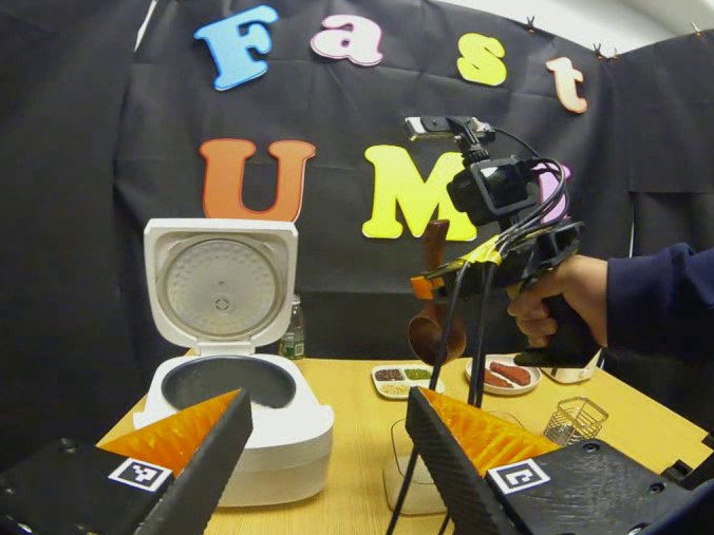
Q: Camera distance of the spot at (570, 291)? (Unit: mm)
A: 221
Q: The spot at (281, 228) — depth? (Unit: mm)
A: 456
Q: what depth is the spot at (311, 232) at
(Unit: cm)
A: 83.2
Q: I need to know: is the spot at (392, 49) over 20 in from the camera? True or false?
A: true
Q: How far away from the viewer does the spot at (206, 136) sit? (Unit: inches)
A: 29.8
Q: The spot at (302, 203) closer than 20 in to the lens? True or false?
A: false
